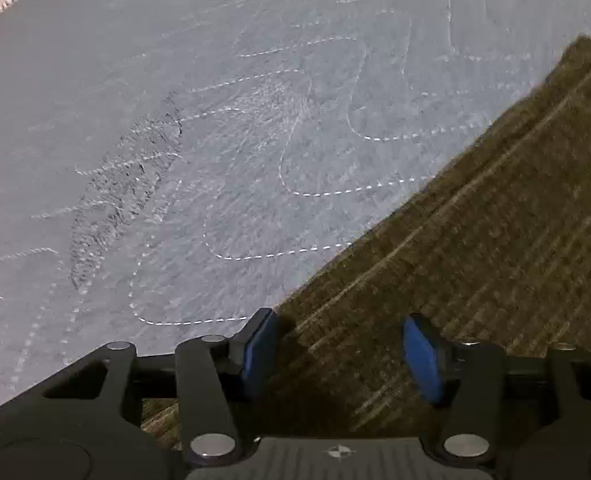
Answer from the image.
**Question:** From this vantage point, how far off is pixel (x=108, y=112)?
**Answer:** Pixel (x=108, y=112) sits about 11.7 inches away.

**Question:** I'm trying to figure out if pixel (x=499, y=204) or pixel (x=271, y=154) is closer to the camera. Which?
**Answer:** Pixel (x=499, y=204) is closer.

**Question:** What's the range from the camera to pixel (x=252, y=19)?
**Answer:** Around 12.7 inches.

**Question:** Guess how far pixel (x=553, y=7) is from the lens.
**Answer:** 9.6 inches.

